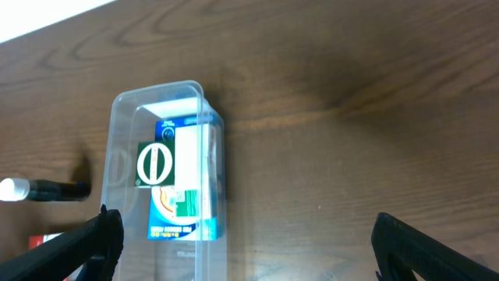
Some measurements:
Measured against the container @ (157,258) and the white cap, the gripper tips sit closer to the container.
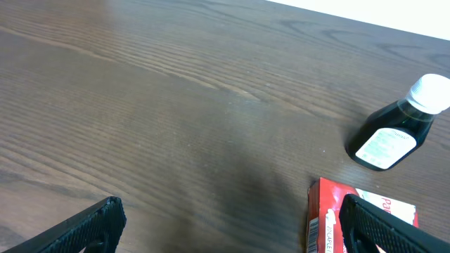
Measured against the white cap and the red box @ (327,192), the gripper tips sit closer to the red box.
